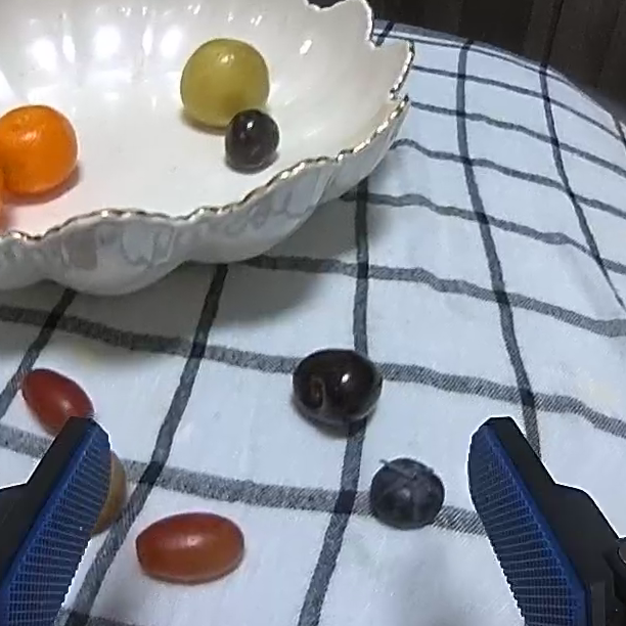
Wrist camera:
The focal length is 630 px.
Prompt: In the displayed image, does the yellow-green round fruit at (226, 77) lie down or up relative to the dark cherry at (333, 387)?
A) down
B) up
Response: B) up

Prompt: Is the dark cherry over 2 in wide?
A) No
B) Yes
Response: A) No

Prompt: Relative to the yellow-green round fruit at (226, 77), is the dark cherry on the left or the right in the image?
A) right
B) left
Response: A) right

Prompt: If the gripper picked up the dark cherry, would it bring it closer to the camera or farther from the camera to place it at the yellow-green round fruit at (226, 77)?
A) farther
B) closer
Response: A) farther

